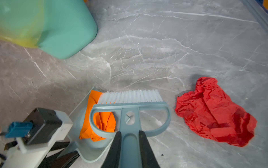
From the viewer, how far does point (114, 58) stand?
11.15 inches

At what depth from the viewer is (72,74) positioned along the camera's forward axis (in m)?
0.301

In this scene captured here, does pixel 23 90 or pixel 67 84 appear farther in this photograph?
pixel 23 90

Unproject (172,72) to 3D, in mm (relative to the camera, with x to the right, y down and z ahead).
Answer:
(93, -27, 235)

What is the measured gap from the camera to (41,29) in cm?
21.1

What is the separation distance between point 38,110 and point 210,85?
28.4 centimetres

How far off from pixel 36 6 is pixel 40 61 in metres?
0.257

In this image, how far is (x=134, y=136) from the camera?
0.086 metres

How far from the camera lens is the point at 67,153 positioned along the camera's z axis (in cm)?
18.1

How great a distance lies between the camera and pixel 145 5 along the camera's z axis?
0.321 m

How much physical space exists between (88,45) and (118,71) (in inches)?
6.29

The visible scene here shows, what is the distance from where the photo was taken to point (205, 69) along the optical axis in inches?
8.71

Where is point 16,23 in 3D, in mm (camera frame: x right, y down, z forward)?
(-220, -107, 167)

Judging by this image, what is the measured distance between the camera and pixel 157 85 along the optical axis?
0.233 meters

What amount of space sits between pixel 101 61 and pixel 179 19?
0.256 meters

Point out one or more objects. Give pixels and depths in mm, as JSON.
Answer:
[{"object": "brush", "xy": [129, 106], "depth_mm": 120}, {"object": "tabletop", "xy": [159, 43], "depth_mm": 266}, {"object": "red scrap", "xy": [215, 111], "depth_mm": 177}]

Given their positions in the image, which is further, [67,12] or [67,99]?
[67,99]

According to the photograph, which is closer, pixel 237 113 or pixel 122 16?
pixel 237 113
